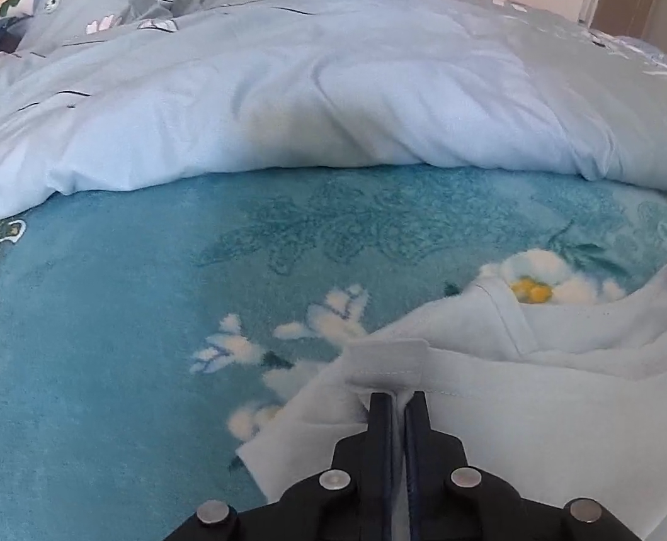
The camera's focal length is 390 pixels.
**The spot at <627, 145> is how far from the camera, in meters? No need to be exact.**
I'd say 0.24 m.

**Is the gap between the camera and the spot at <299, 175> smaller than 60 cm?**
yes

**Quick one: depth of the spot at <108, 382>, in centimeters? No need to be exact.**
About 16 cm.

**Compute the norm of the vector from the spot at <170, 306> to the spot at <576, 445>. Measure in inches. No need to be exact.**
It comes to 8 in.

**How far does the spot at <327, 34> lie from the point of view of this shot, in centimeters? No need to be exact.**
The spot at <327, 34> sits about 33 cm away.

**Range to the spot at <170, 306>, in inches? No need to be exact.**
Somewhere near 7 in.

